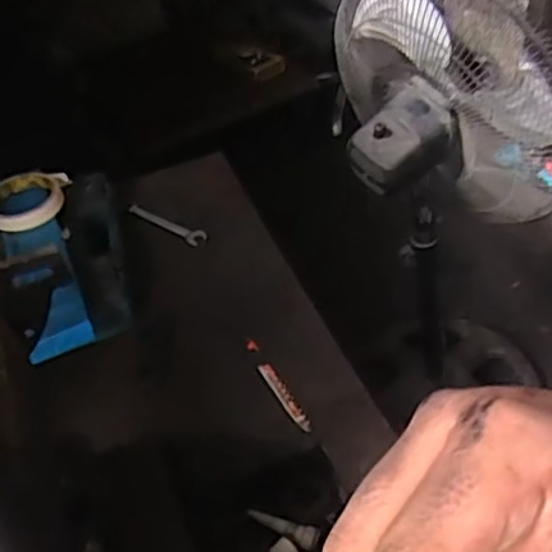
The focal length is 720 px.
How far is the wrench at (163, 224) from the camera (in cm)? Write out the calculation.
Edge pixels: (127, 208), (206, 239)
Physical size parallel to the image plane ≈ 11.6 cm
Size in pixels = √((206 - 127)² + (239 - 208)²) = 85 px
Depth = focal length · physical size / size in pixels = 720 · 11.6 / 85 = 98.3 cm
